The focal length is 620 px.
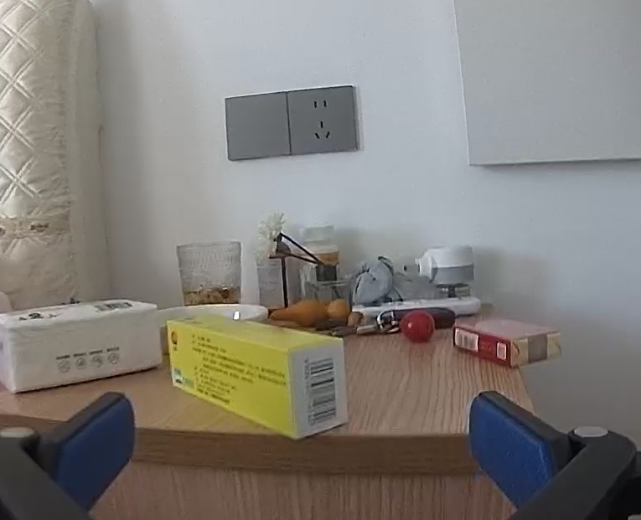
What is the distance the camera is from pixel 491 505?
33.6 centimetres

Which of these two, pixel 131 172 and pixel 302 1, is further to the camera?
pixel 131 172

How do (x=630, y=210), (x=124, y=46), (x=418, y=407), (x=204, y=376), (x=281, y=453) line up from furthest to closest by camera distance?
(x=124, y=46) → (x=630, y=210) → (x=204, y=376) → (x=418, y=407) → (x=281, y=453)

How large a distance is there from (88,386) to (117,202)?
43.8cm

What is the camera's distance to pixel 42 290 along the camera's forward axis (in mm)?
734

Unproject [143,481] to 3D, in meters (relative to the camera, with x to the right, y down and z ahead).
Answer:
(-0.116, 0.148, 0.383)

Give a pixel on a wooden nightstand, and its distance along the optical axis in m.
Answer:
(391, 396), 0.410 m

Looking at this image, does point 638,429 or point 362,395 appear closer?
point 362,395

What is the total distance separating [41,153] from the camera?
0.73 m

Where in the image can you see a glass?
(209, 270)

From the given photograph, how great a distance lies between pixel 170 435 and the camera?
0.36 m

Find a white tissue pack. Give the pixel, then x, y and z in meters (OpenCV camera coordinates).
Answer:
[79, 346], at (-0.192, 0.069, 0.468)

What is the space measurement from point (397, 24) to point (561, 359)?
48.6 cm

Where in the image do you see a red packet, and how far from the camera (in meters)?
(504, 342), 0.457 meters

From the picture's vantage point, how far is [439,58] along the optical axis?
2.483 ft

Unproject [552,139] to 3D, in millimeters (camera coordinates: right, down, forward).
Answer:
(287, -148, 722)

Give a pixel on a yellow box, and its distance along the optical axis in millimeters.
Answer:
(259, 375), 360 millimeters

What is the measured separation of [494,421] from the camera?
0.12m

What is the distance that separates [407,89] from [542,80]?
0.17 m

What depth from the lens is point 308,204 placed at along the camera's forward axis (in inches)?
31.71

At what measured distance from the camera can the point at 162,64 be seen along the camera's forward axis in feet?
2.69

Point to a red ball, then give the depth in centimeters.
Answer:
[416,325], 56.6 centimeters

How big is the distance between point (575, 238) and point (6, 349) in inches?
25.84
